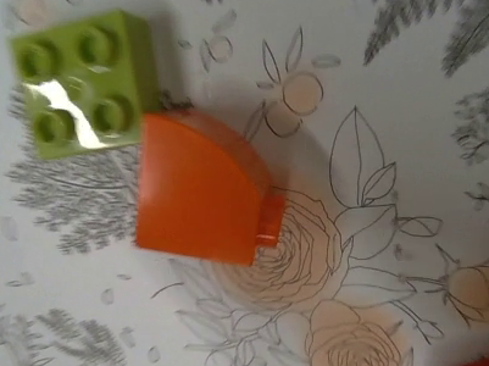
If the wrist camera were aimed at the green brick at (84, 81), which way should it pan to aim at the orange brick at (200, 190), left or right?
A: left B: right

B

Suppose the planner mirrors the frame horizontally. Which side, left or right, holds the green brick at (84, 81)?
A: left B: right

B

If you slide a sheet of paper up over the printed photo from its bottom edge, which of the orange brick at (200, 190) or the green brick at (84, 81) gets hidden first?
A: the green brick B: the orange brick

B

